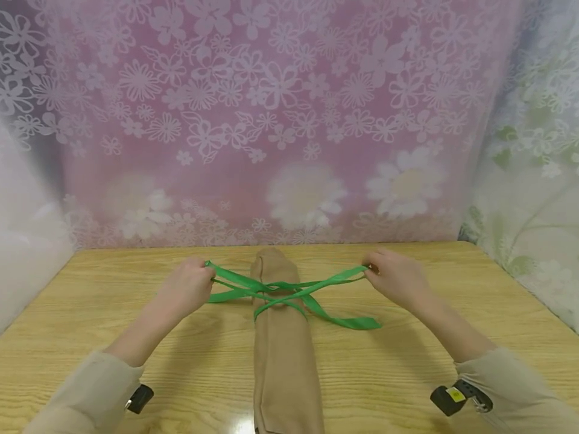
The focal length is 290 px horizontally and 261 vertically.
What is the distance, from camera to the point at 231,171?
1.963ft

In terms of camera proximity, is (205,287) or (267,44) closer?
(205,287)

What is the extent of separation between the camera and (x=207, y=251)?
0.690 meters

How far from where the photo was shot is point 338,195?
66.6cm

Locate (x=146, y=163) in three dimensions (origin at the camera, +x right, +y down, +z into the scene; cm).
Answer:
(-29.2, -12.1, 57.5)

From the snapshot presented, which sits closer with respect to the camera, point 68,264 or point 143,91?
point 143,91

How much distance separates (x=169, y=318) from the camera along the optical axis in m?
0.344

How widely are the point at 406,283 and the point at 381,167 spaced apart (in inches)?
12.70

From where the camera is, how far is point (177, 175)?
1.958 ft

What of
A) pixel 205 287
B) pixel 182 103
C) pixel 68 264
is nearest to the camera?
pixel 205 287

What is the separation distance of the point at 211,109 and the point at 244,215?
26.0 cm

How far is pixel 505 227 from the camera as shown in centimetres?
67.4

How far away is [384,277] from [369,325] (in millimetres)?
162

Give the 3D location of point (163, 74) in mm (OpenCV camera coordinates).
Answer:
(-219, -274, 489)

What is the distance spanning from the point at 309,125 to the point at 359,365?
470mm

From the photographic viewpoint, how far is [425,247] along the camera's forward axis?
2.427 ft

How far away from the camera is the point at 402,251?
0.720m

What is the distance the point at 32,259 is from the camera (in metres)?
0.536

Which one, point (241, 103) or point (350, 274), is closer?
point (350, 274)

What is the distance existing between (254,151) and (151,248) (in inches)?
14.87

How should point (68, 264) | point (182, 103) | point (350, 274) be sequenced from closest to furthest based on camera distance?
point (350, 274), point (182, 103), point (68, 264)

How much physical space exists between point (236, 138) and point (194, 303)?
355 millimetres

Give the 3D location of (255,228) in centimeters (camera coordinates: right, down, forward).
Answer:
(-8.1, 3.1, 69.2)
